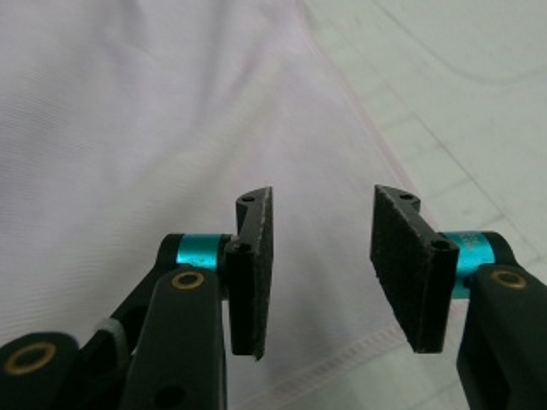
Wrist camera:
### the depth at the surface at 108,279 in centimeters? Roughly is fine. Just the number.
14

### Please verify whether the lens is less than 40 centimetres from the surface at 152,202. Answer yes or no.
yes

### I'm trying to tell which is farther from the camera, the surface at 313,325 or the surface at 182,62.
surface at 182,62

